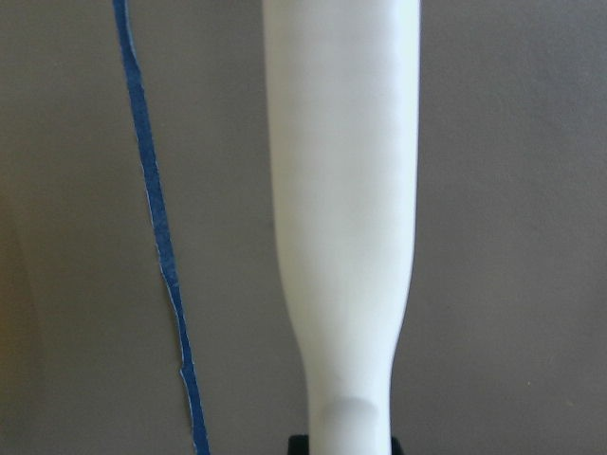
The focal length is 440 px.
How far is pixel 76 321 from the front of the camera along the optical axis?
286 millimetres

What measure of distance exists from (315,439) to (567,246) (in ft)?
0.613

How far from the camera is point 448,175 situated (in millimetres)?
235

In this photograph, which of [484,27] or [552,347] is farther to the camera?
[552,347]

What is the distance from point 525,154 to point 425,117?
0.055 m

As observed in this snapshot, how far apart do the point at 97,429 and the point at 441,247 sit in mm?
258

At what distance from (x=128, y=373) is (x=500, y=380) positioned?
0.757 ft

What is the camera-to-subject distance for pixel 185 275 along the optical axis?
268 millimetres

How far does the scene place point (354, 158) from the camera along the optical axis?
10.5 cm

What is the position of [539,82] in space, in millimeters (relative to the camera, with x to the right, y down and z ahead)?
(118, -72, 221)

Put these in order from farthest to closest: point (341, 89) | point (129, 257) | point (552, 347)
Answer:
point (129, 257) > point (552, 347) > point (341, 89)

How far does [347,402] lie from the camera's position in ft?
0.365

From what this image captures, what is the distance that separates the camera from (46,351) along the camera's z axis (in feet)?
0.964

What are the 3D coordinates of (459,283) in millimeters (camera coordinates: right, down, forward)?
(87, 32, 245)

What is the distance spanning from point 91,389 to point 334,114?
27.8cm

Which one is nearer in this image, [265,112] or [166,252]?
[265,112]

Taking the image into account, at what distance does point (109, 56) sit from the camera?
0.819ft

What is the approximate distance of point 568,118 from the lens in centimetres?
22.2

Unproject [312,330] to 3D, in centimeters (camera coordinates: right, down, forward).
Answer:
(0.2, 2.7, 11.3)

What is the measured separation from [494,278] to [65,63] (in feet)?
0.896

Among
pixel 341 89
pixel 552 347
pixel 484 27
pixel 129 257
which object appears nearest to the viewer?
pixel 341 89

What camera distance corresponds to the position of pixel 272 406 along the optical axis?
10.87 inches

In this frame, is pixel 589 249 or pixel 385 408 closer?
pixel 385 408
